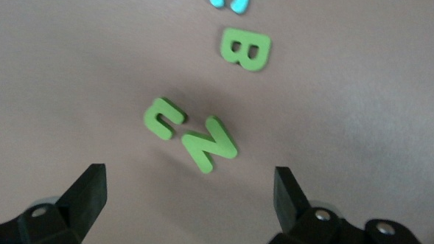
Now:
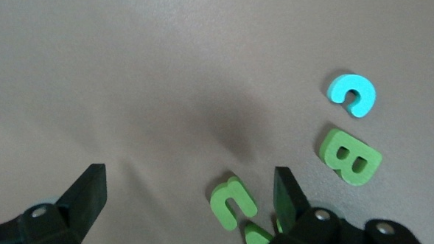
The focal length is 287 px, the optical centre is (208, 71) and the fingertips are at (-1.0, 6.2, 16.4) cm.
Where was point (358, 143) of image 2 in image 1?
[246, 33]
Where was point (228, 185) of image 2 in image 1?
[154, 103]
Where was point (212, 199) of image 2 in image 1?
[144, 118]
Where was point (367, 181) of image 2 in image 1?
[263, 63]
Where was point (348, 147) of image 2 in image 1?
[239, 39]
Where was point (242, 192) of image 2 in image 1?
[166, 105]
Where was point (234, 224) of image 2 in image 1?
[169, 133]
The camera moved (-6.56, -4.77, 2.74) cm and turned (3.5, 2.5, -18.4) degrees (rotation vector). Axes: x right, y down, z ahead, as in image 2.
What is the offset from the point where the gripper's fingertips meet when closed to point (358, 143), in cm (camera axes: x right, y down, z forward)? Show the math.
In image 1: (246, 33)
Lens distortion: small
Without the rotation = (246, 33) rotated by (-3.5, -2.5, 18.4) degrees = (241, 62)
Shift in x = 241 - 358 = -117 px
Pixels from centre = 241 - 208 = 33 px
Depth = (focal length · move right - pixels from centre · move ahead) / shift = (287 · (-6.56) - 33 · 2.74) / (-117) = (-1882.72 - 90.42) / (-117) = -1973.14 / (-117) = 16.9 cm
Right of the camera = (x - centre x) · depth / focal length = (358 - 208) · 16.9 / 287 = 8.8 cm
Down from the camera = (y - centre y) · depth / focal length = (143 - 71) · 16.9 / 287 = 4.2 cm
Offset = (right, down, depth) - fingertips = (8.8, 4.2, 16.9) - (-1.0, 6.2, 16.4) = (9.8, -2.0, 0.5) cm
Between the fingers? no
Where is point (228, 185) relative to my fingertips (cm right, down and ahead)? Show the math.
In image 1: (154, 103)
Lens distortion: small
Without the rotation = (154, 103) rotated by (-3.5, -2.5, 18.4) degrees = (130, 100)
Shift in x = 130 - 228 = -98 px
Pixels from centre = 130 - 208 = -78 px
Depth = (focal length · move right - pixels from centre · move ahead) / shift = (287 · (-6.56) - (-78) · 2.74) / (-98) = (-1882.72 - (-213.72)) / (-98) = -1669 / (-98) = 17.0 cm
Right of the camera = (x - centre x) · depth / focal length = (228 - 208) · 17.0 / 287 = 1.2 cm
Down from the camera = (y - centre y) · depth / focal length = (185 - 71) · 17.0 / 287 = 6.8 cm
Offset = (right, down, depth) - fingertips = (1.2, 6.8, 17.0) - (-1.0, 6.2, 16.4) = (2.2, 0.6, 0.6) cm
Between the fingers? maybe
